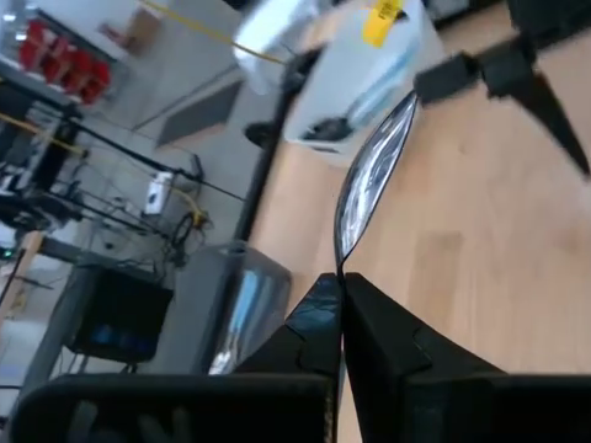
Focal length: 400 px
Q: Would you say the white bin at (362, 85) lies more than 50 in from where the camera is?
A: no
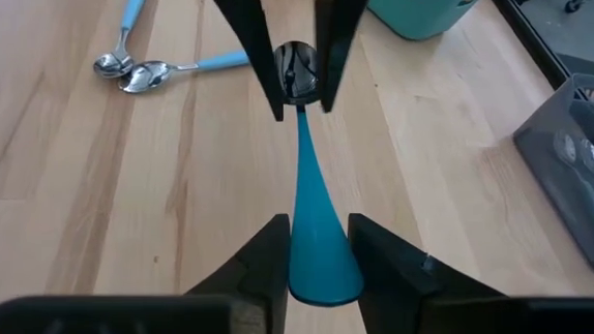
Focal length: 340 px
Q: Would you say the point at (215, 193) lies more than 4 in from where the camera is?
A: yes
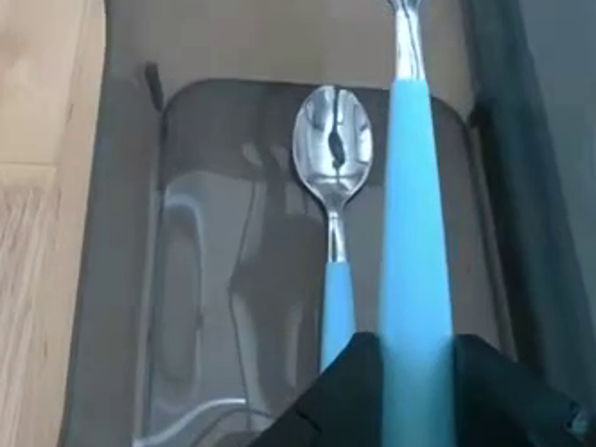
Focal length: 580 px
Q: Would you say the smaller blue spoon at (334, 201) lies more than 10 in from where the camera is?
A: no
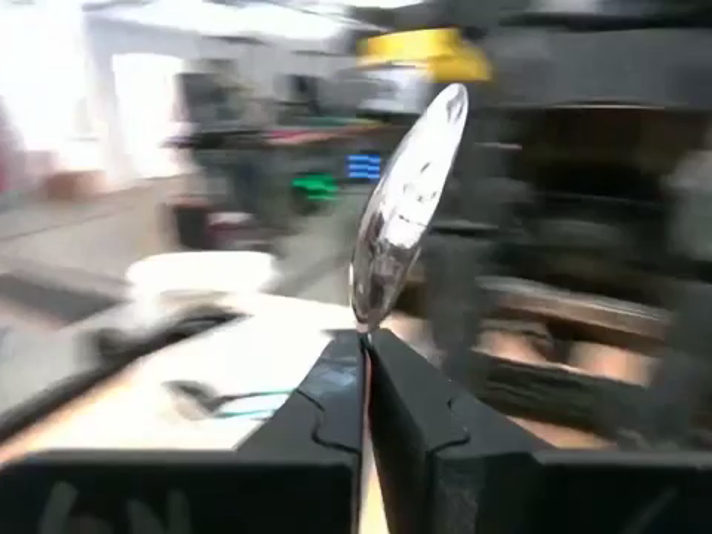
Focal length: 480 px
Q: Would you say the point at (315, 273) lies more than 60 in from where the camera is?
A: yes
